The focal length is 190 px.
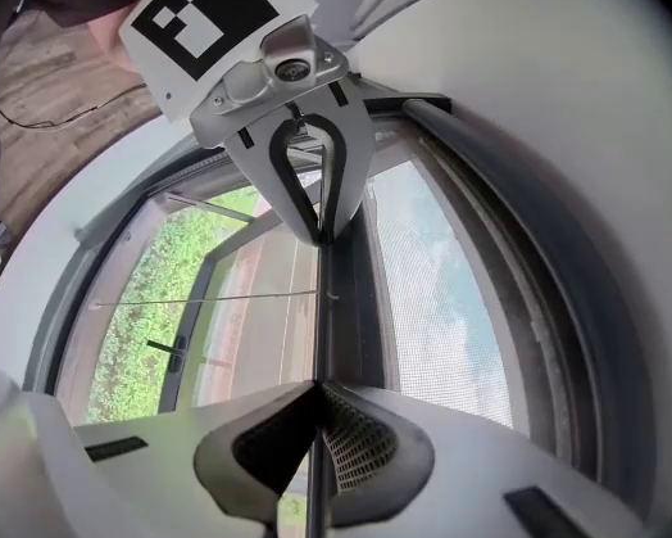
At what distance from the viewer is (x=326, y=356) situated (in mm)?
112

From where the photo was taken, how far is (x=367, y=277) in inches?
5.16

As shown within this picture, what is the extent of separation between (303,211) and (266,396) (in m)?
0.12

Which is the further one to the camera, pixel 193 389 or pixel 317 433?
pixel 193 389

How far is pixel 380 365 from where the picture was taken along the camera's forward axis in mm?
106

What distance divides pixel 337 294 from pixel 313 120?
0.377ft

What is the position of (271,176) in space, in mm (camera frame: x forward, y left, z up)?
(124, 44, 65)

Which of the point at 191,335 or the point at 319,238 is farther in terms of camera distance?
the point at 191,335

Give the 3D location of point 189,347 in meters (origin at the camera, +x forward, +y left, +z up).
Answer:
(0.488, 0.467, -0.246)

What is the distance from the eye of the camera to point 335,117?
107mm

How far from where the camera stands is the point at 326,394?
9.2cm

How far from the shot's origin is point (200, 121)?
0.307ft

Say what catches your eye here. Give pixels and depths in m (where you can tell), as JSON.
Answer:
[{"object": "dark window handle", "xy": [171, 351]}, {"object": "bar", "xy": [346, 301], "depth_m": 0.127}]

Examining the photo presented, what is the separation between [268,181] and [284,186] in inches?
0.45

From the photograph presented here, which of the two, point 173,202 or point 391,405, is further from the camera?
point 173,202

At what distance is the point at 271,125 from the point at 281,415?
159 mm

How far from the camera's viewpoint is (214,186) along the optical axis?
46.5 cm

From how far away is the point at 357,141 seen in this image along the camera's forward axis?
0.12 m
